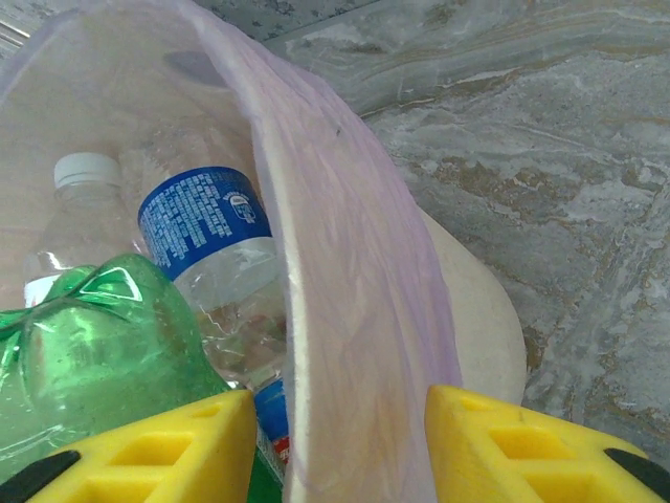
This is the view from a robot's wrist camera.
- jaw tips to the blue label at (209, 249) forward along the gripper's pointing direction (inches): 3.1
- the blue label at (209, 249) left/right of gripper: left
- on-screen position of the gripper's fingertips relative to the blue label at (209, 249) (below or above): below
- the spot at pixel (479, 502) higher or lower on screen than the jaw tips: lower
